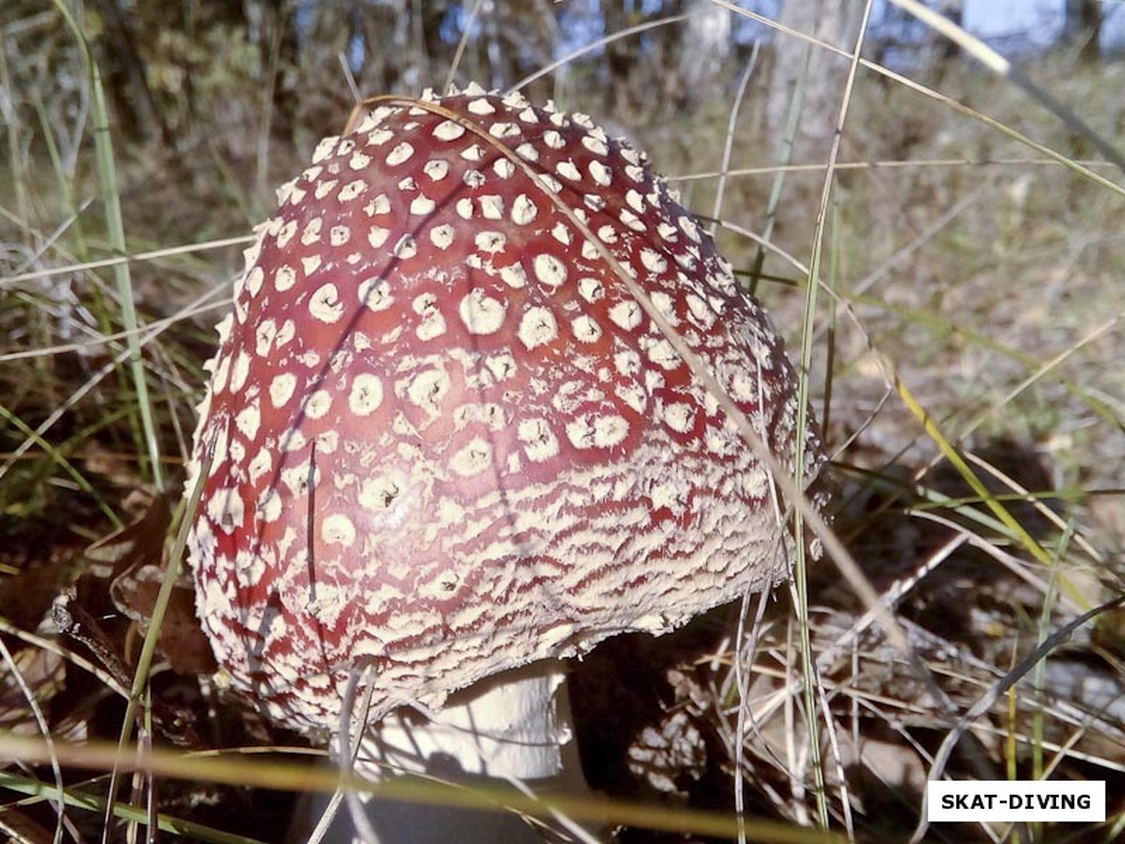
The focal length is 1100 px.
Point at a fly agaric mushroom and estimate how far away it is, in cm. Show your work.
Position in the image: (474, 418)
Edge pixels: (277, 716), (643, 159)
Size in the image = sqrt((643 - 277)**2 + (716 - 159)**2) = 666 px
True size ~ 8.4 cm
Depth = focal length * true size / size in the image = 1100 * 8.4 / 666 = 13.9 cm
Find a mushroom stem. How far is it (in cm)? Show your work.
Position in the image: (481, 730)
Edge pixels: (360, 756), (568, 711)
Size in the image = sqrt((568 - 360)**2 + (756 - 711)**2) = 213 px
True size ~ 3.2 cm
Depth = focal length * true size / size in the image = 1100 * 3.2 / 213 = 16.5 cm
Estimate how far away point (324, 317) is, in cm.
14.0
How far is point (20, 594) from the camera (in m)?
0.172
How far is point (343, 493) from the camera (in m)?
0.134
